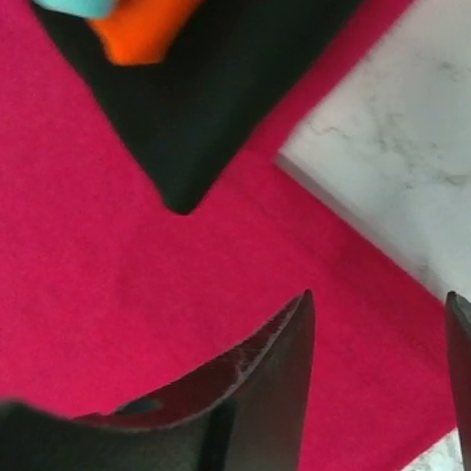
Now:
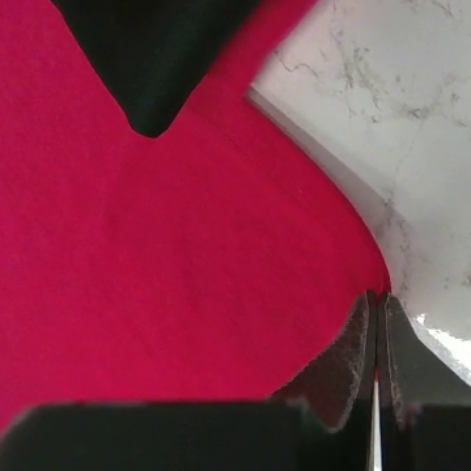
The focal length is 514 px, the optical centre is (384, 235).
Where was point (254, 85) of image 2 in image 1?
[282, 150]
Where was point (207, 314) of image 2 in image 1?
hidden
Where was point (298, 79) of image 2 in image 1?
[328, 143]
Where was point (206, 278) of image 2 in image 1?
[227, 343]
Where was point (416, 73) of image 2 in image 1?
[453, 140]
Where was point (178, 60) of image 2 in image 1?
[217, 140]
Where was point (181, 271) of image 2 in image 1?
[200, 336]
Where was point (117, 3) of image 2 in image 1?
[150, 79]
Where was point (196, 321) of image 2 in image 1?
hidden
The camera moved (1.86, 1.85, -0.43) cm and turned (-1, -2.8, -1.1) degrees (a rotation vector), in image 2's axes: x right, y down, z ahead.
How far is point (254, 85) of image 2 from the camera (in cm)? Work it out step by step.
Match in image 1: (282, 150)
Lens distortion: small
With the camera's turn undone = (282, 150) rotated by (1, 2.8, 1.1) degrees = (309, 140)
Shift in x = 309 − 254 = 55 px
Pixels from centre = 309 − 384 = -75 px
Depth = (focal length × move right − pixels from centre × move ahead) ÷ shift = (514 × 1.86 − (-75) × (-0.43)) ÷ 55 = (956.04 − 32.25) ÷ 55 = 923.79 ÷ 55 = 16.8 cm
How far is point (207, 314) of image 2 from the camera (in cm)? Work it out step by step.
Match in image 1: hidden, so can't triangulate
Depth by eye ≈ 19.3 cm
